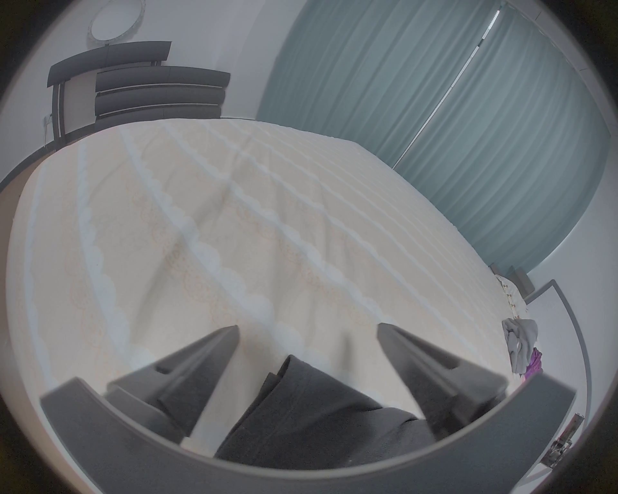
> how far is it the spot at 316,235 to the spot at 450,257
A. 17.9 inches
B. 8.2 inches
A
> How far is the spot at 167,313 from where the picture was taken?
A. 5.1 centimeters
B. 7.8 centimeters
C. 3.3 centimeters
B
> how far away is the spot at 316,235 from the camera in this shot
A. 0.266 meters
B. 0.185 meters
B
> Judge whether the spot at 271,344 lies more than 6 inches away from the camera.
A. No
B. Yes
A
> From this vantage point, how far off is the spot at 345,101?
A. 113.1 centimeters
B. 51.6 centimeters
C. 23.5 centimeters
A
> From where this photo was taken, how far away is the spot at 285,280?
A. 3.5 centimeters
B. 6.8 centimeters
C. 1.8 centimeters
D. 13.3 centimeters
D
